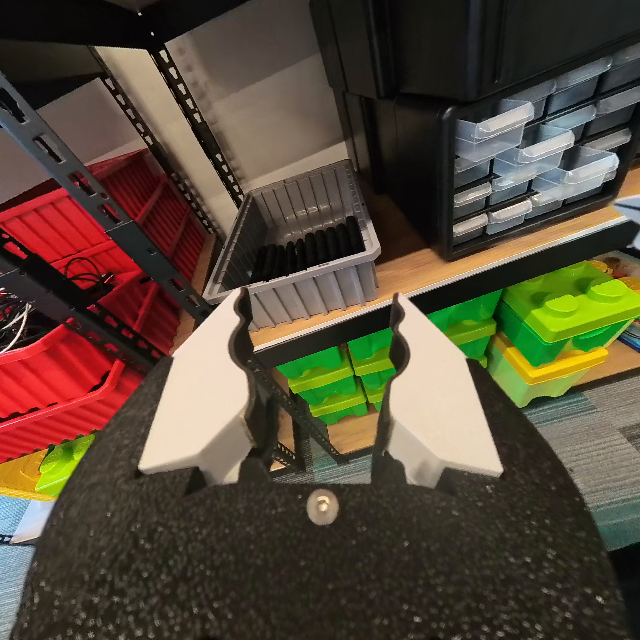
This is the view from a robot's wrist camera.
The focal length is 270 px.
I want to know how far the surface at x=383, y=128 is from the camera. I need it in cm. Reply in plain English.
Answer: 50.7 cm from the camera.
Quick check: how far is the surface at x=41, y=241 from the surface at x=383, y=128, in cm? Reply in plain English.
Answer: My estimate is 67.4 cm.
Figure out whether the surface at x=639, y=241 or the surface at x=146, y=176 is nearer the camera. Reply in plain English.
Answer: The surface at x=639, y=241 is closest.
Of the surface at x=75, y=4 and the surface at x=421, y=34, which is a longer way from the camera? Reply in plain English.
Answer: The surface at x=75, y=4 sits farther back.
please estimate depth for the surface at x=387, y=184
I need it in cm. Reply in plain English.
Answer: About 61.0 cm from the camera.
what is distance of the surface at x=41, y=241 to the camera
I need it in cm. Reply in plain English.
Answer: The camera is 50.0 cm from the surface at x=41, y=241.
